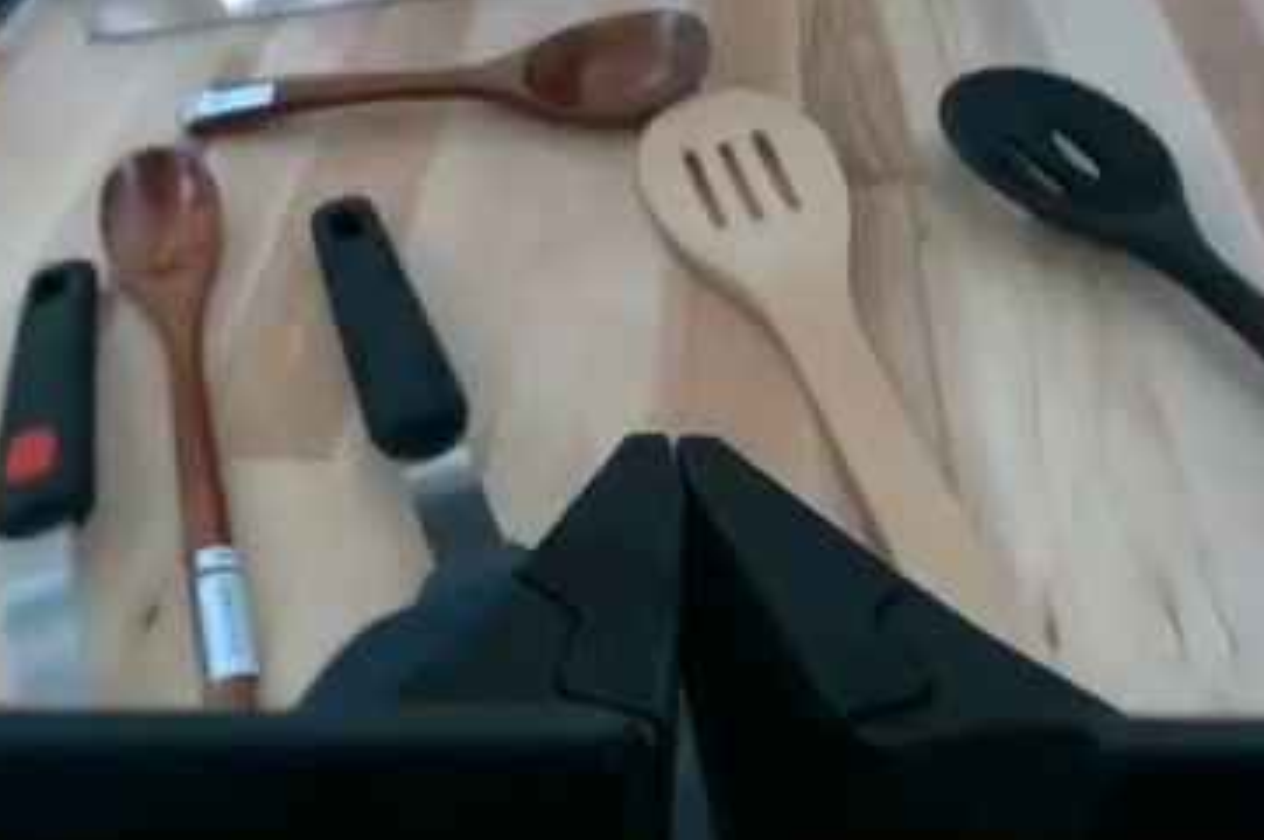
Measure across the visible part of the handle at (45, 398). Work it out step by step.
True span ~ 2.4 cm
Edges: (4, 398), (91, 400)
Span in pixels = sqrt((91 - 4)**2 + (400 - 398)**2) = 87 px
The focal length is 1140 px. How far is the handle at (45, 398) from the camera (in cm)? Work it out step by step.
Depth = focal length * true span / span in pixels = 1140 * 2.4 / 87 = 31.4 cm
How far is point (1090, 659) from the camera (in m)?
0.247
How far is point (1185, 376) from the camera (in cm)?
29.9
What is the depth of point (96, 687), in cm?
27.2
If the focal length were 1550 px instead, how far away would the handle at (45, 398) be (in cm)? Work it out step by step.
Depth = focal length * true span / span in pixels = 1550 * 2.4 / 87 = 42.8 cm
